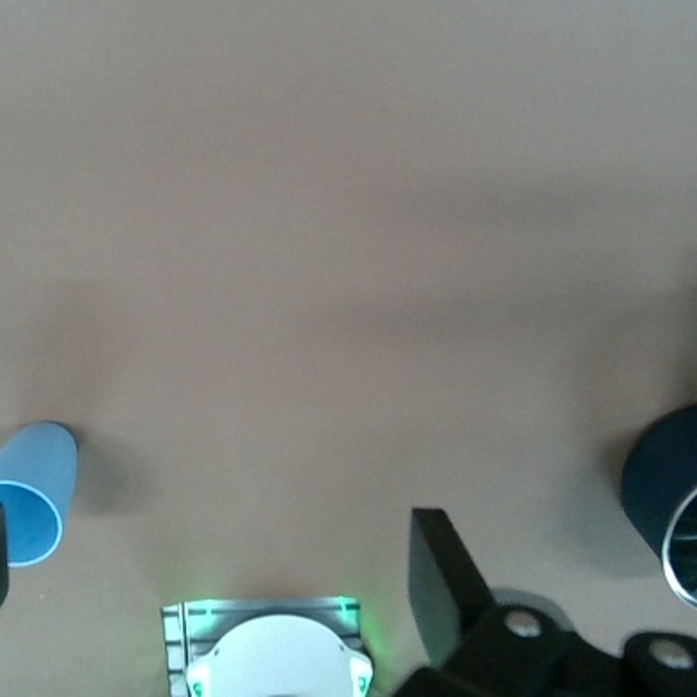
1. How far is the small dusty-blue plastic cup near [29, 476] displaced sideways from the gripper fingers, in centimeters? Round it.
left by 16 centimetres
2. How far to go forward till I'm level with the small dusty-blue plastic cup near [29, 476], in centimeters? Round it.
approximately 34 centimetres
